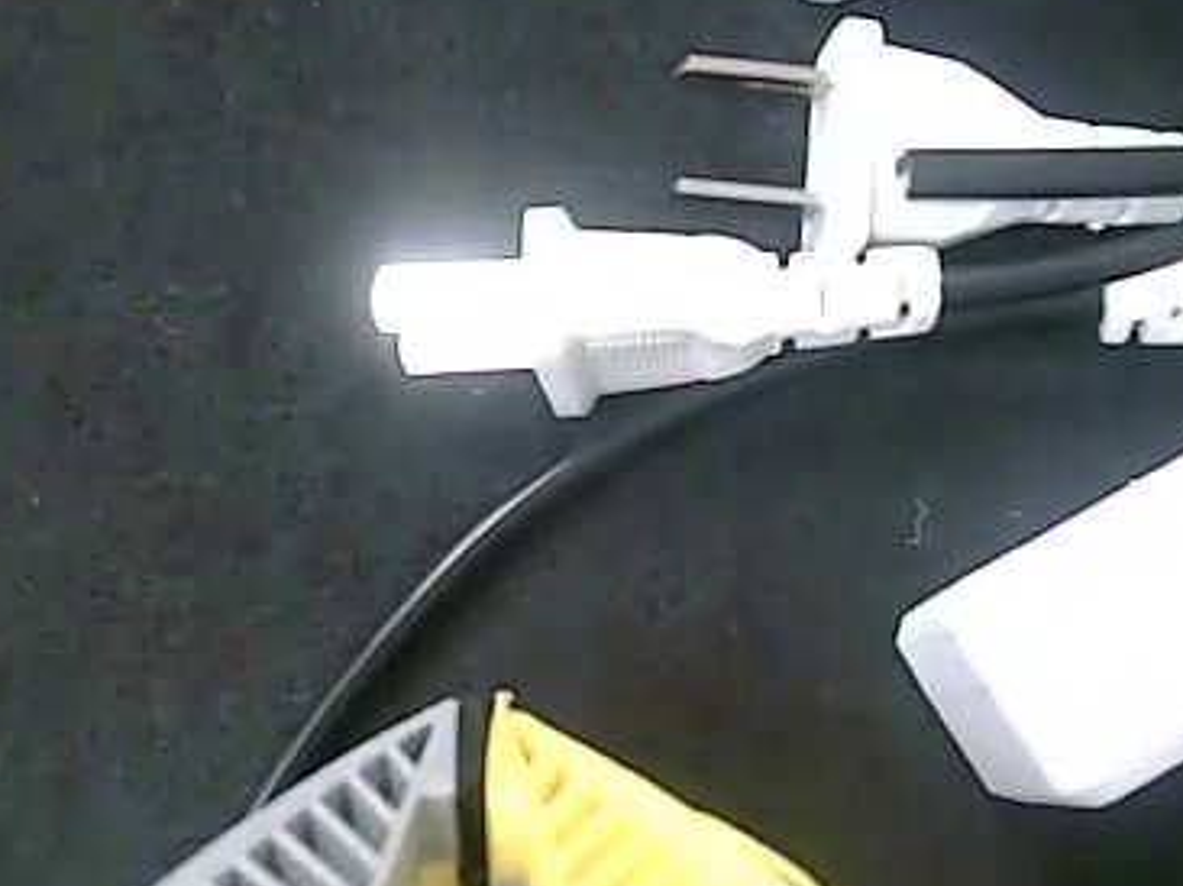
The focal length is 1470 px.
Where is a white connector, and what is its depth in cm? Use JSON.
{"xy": [593, 312], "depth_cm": 13.3}
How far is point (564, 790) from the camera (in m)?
0.12
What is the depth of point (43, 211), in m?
0.16
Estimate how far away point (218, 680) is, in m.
0.15
